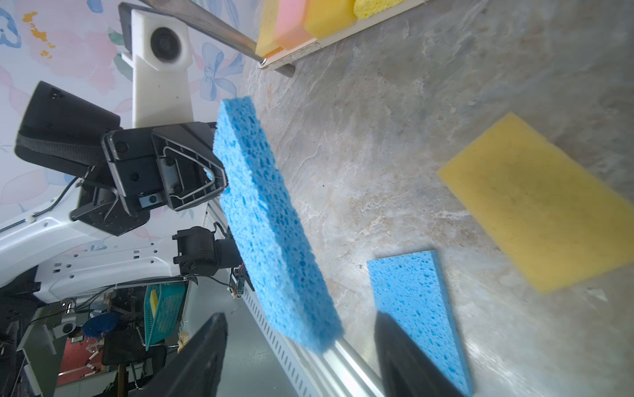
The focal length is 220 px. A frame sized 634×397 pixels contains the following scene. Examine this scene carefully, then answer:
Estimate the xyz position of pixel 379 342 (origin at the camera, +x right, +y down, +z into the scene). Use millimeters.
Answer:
(32, 54, 88)

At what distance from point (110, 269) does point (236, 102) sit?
426 mm

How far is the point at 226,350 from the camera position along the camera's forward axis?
1.843 feet

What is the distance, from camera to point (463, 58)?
0.226 meters

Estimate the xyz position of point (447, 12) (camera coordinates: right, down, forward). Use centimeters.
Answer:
(16.1, -19.0, 24.1)

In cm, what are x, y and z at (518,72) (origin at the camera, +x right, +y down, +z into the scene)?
(19.1, -10.3, 19.4)

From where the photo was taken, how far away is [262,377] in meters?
0.435

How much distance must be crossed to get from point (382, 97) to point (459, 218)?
0.170 meters

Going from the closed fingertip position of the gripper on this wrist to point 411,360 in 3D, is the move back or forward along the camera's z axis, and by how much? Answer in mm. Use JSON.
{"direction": "back", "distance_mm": 29}

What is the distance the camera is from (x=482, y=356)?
0.194 metres

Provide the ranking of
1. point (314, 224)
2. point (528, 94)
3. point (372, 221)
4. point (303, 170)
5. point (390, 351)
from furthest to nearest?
point (303, 170), point (314, 224), point (372, 221), point (528, 94), point (390, 351)

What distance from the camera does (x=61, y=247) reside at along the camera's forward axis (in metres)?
0.286

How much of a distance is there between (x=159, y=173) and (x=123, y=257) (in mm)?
305

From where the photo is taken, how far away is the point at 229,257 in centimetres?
49.7

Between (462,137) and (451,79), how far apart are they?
6.2cm

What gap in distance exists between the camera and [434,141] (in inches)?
9.45

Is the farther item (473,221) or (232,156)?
(473,221)

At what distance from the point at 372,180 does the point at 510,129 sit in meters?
0.140

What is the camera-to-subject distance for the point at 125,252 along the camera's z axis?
399mm

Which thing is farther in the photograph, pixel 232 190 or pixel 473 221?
pixel 473 221

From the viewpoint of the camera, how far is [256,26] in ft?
1.991

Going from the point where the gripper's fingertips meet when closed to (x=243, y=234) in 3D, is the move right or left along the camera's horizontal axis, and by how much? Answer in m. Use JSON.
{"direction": "left", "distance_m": 0.037}

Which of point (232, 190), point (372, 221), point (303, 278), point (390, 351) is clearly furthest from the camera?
point (372, 221)

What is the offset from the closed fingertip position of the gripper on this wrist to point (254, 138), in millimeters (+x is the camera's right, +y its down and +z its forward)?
(-22, -79, 19)

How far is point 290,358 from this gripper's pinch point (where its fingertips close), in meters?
0.353

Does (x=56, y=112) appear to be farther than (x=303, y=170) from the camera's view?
No

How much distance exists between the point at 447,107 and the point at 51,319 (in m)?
1.118
